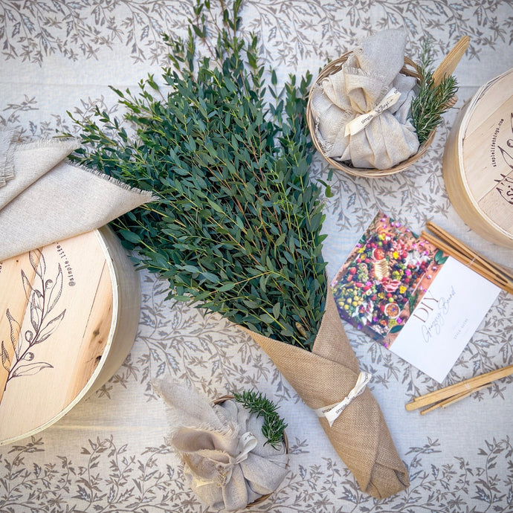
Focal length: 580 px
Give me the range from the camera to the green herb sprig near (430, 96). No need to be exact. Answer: About 65cm from the camera.
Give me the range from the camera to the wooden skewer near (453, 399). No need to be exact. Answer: About 72cm from the camera.
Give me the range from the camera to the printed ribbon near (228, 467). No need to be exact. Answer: About 62cm from the camera.
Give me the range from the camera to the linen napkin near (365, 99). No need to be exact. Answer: About 66cm from the camera.
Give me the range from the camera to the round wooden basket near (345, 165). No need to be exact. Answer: About 72cm from the camera.
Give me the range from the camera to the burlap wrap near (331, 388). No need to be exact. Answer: About 66cm from the camera.
